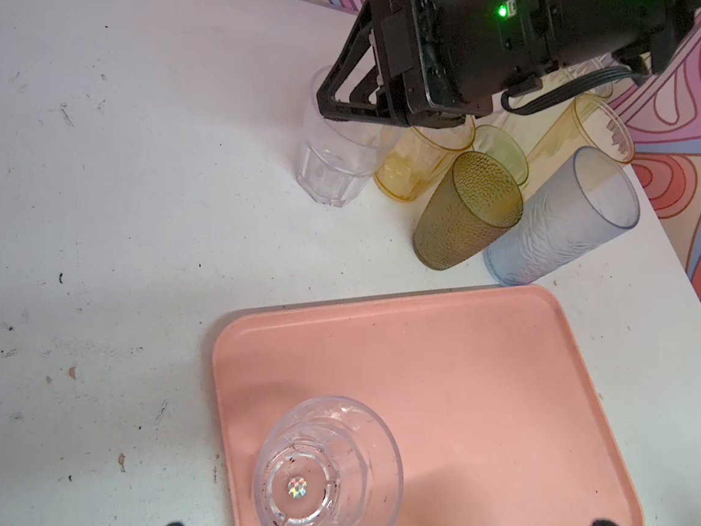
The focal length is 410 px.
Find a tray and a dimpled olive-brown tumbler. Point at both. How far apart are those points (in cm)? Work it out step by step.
Tray: at (468, 369), depth: about 39.7 cm
Dimpled olive-brown tumbler: at (472, 211), depth: about 34.1 cm
Offset across the image: about 13.0 cm
Depth offset = 39.7 - 34.1 = 5.6 cm
Distance = sqrt(offset across the image^2 + depth offset^2) = sqrt(13.0^2 + 5.6^2) = 14.2 cm
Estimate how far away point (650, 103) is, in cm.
74.0
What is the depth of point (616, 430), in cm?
45.5
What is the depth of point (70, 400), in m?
0.257
